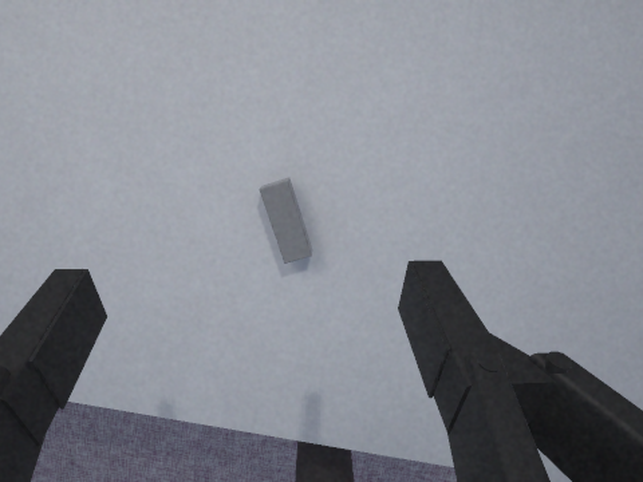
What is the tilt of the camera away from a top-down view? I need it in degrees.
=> 17
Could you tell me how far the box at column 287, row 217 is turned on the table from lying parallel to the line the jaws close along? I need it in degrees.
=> 73
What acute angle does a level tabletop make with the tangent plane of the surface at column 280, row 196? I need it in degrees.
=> 0
